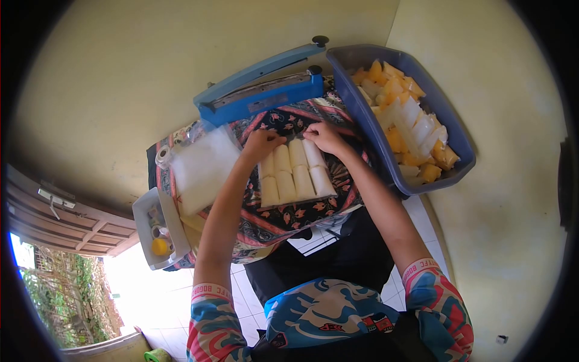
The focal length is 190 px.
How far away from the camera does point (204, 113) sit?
476 millimetres

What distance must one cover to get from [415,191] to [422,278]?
7.30 inches

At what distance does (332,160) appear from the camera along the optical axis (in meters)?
0.50

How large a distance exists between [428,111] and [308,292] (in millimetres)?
684

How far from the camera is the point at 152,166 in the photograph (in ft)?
1.71

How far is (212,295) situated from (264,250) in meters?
0.31

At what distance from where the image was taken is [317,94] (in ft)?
1.82

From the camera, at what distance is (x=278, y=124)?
1.765 feet

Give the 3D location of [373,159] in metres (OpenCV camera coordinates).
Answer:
(0.238, -0.066, 0.493)

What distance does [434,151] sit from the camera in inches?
17.83

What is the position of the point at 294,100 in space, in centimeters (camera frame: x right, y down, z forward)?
(1.2, -26.4, 55.1)

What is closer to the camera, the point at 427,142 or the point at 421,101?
the point at 427,142

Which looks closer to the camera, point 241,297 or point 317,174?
point 317,174

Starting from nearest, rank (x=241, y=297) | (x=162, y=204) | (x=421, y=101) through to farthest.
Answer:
(x=162, y=204)
(x=421, y=101)
(x=241, y=297)

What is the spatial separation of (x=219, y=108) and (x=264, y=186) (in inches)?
10.63

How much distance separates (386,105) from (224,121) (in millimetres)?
507

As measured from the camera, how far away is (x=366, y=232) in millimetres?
652

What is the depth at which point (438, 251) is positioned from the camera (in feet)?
2.28

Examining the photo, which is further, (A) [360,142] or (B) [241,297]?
(B) [241,297]

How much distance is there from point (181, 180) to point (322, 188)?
16.13 inches

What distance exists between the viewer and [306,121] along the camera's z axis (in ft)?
1.79

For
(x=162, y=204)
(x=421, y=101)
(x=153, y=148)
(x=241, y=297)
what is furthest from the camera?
(x=241, y=297)

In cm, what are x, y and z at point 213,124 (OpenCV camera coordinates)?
(-23.9, -18.2, 52.2)
